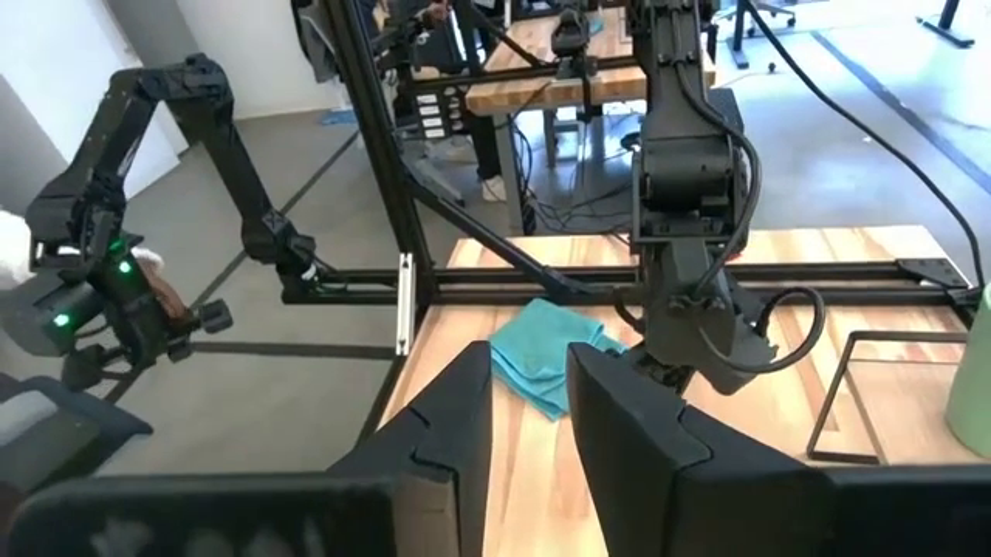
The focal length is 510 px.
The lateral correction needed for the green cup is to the right.
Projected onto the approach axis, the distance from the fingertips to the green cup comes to 20.4 cm.
